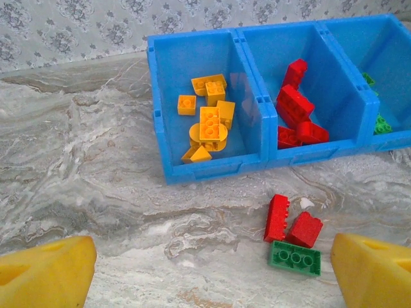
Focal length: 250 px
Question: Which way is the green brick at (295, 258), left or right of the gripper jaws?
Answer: Right.

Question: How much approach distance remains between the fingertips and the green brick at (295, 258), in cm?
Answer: About 17.6 centimetres.

